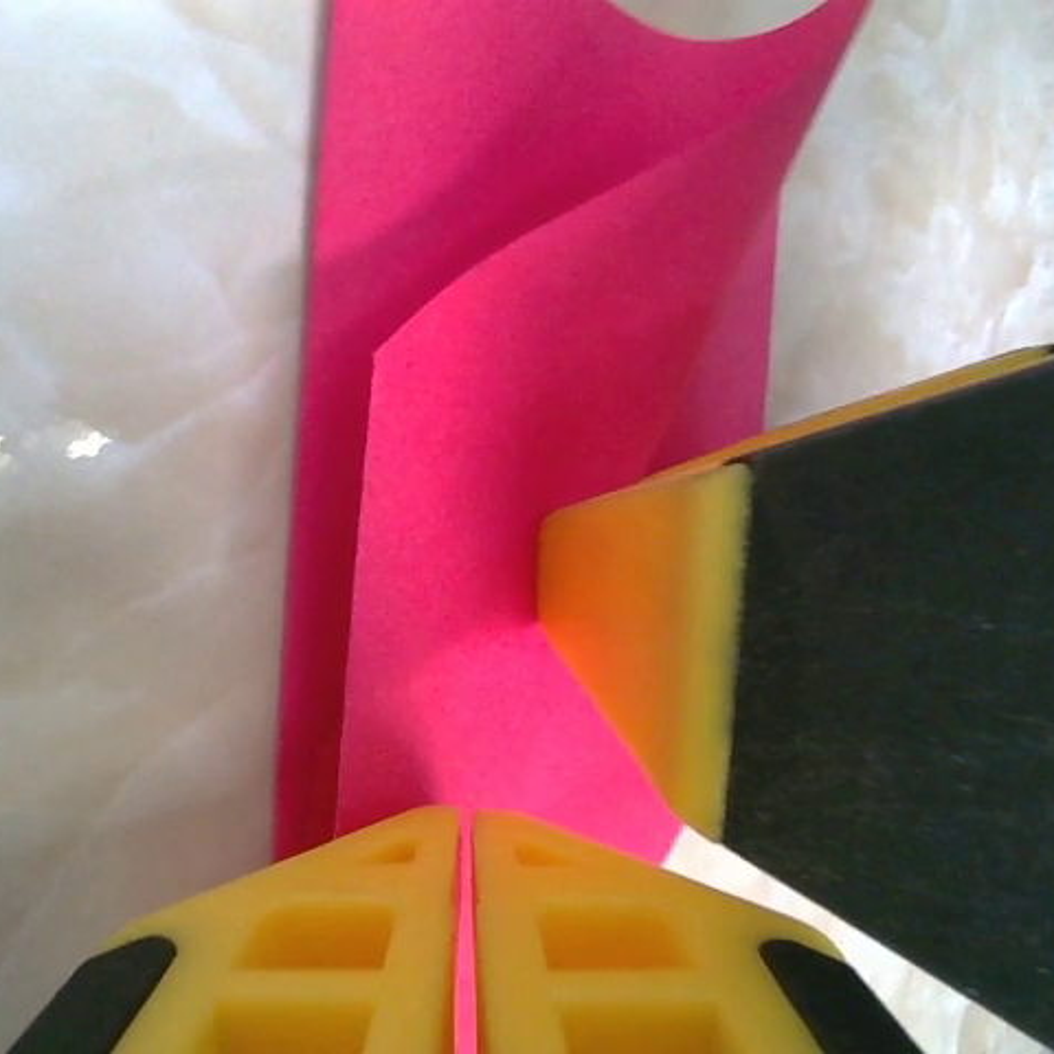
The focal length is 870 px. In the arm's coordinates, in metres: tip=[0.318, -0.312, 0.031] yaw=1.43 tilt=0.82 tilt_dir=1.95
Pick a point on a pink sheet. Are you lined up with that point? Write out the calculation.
Pink sheet: at (552, 176)
Where the gripper would land if lowered vertically: (389, 811)
Gap right in the image ≈ 0.027 m
Gap up in the image ≈ 0.081 m
Image right, in the arm's axes = (cos(yaw), sin(yaw)) = (cos(1.43), sin(1.43)) = (0.140, 0.990)
Image up, in the arm's axes = (-sin(yaw), cos(yaw)) = (-0.990, 0.140)
Move = gap right × image right + gap up × image up = 0.027 × (0.140, 0.990) + 0.081 × (-0.990, 0.140) = (-0.076, 0.038) m
Goal = tip + move = (0.318, -0.312) + (-0.076, 0.038) = (0.242, -0.274) m
Distance to move = √((-0.076)² + 0.038²) = 0.085 m
Lined up (within 0.02 m)? 0.085 ≥ 0.02, so no
